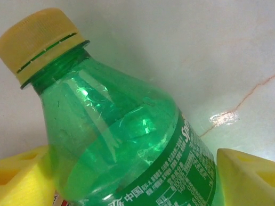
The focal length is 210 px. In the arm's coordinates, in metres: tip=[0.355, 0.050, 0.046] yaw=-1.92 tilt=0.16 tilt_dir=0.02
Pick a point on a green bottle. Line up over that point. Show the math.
Green bottle: at (126, 132)
Where the gripper would land: (141, 123)
Error right in the image: about -0.003 m
Error up in the image: about 0.026 m, after correcting for the viewing angle (in raw pixels, the point is below the landing spot)
Image right, in the arm's axes = (cos(yaw), sin(yaw)) = (cos(-1.92), sin(-1.92)) = (-0.342, -0.940)
Image up, in the arm's axes = (-sin(yaw), cos(yaw)) = (0.940, -0.342)
Move = error right * image right + error up * image up = -0.003 * (-0.342, -0.940) + 0.026 * (0.940, -0.342) = (0.025, -0.006) m
Goal = tip + move = (0.355, 0.050) + (0.025, -0.006) = (0.380, 0.044) m
Length of the move = sqrt(0.025^2 + (-0.006)^2) = 0.026 m
Lined up before the move (within 0.02 m)? 0.026 >= 0.02, so no
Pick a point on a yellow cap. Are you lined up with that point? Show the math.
Yellow cap: at (38, 40)
Where the gripper would land: (141, 123)
Error right in the image: about -0.034 m
Error up in the image: about 0.053 m
Image right, in the arm's axes = (cos(yaw), sin(yaw)) = (cos(-1.92), sin(-1.92)) = (-0.342, -0.940)
Image up, in the arm's axes = (-sin(yaw), cos(yaw)) = (0.940, -0.342)
Move = error right * image right + error up * image up = -0.034 * (-0.342, -0.940) + 0.053 * (0.940, -0.342) = (0.061, 0.014) m
Goal = tip + move = (0.355, 0.050) + (0.061, 0.014) = (0.416, 0.064) m
Length of the move = sqrt(0.061^2 + 0.014^2) = 0.063 m
Lined up (within 0.02 m)? 0.063 >= 0.02, so no
